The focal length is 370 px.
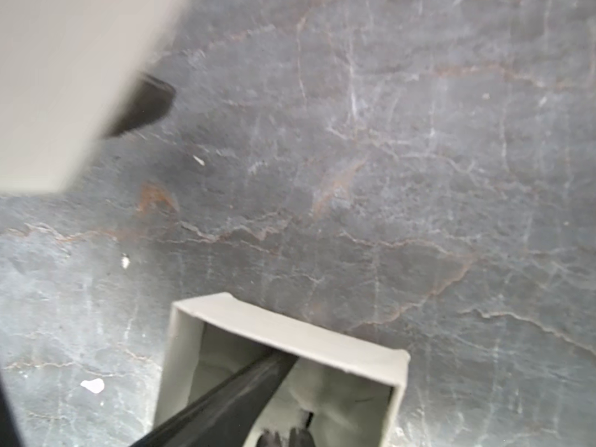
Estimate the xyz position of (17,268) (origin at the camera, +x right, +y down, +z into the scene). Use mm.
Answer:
(-134, 20, 171)

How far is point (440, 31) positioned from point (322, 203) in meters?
0.068

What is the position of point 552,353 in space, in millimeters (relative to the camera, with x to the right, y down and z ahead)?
(81, 39, 120)

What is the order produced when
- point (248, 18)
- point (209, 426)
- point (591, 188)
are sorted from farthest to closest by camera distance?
point (248, 18) > point (591, 188) > point (209, 426)

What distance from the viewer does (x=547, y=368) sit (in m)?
0.120

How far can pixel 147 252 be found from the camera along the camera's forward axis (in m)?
0.155

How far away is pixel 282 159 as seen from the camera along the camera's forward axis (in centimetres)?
14.3

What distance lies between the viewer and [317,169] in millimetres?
140

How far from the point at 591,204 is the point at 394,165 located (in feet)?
0.201

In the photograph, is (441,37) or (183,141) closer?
(441,37)

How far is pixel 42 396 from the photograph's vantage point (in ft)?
0.544

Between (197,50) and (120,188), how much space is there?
0.063m

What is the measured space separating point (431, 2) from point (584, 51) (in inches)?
1.96

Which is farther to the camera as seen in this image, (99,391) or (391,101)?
(99,391)

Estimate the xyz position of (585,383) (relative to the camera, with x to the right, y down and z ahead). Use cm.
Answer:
(9.0, 4.7, 11.8)

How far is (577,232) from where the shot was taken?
4.73 inches

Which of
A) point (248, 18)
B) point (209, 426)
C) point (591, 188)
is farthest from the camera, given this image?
point (248, 18)

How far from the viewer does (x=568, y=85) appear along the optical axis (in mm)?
122

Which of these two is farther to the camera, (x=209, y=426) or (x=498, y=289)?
(x=498, y=289)

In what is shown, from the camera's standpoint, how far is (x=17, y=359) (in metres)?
0.170

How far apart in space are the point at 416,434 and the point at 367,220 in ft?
0.236

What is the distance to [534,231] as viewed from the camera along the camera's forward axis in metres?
0.123
